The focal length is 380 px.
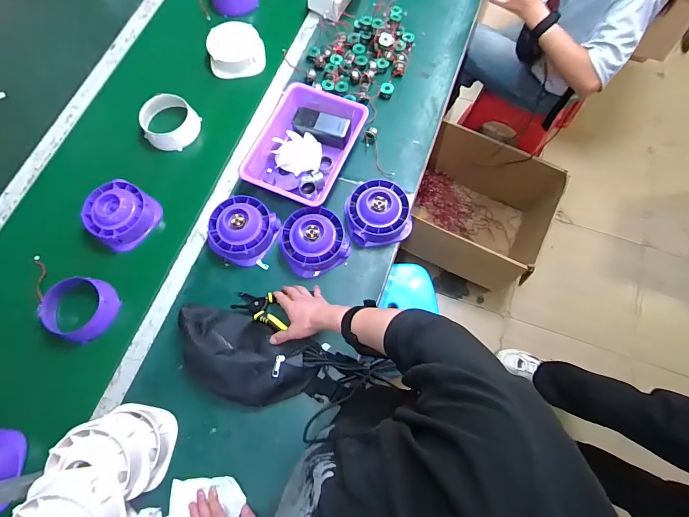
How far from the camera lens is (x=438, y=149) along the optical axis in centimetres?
149.9

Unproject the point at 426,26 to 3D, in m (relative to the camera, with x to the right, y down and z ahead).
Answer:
(0.222, -0.624, 1.012)

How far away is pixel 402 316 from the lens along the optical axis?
0.49 meters

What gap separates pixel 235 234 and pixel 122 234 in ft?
0.78

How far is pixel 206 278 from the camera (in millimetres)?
775

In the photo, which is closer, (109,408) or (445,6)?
(109,408)

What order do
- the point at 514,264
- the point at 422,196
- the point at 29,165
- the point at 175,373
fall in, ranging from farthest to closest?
1. the point at 422,196
2. the point at 514,264
3. the point at 29,165
4. the point at 175,373

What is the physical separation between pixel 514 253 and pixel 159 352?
122.8 centimetres

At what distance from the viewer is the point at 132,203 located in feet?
2.56

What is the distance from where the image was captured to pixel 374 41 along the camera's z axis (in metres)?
0.93

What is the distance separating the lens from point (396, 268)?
1111 millimetres

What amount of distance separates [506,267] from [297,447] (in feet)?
3.16

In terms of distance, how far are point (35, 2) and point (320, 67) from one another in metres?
0.71

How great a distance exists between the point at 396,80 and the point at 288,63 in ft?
0.91

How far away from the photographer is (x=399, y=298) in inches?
41.18

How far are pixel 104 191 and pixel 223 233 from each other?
27.6 centimetres

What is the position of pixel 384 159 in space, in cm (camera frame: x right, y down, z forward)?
(9.3, -23.2, 88.3)

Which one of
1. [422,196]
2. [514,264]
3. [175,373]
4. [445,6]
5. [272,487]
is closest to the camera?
[272,487]

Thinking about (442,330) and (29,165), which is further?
(29,165)

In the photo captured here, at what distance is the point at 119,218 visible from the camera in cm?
77.4

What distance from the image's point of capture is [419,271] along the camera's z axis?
3.579 feet

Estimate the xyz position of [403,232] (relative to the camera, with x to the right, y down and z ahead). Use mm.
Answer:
(125, -55, 800)

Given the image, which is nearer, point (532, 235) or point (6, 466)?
point (6, 466)
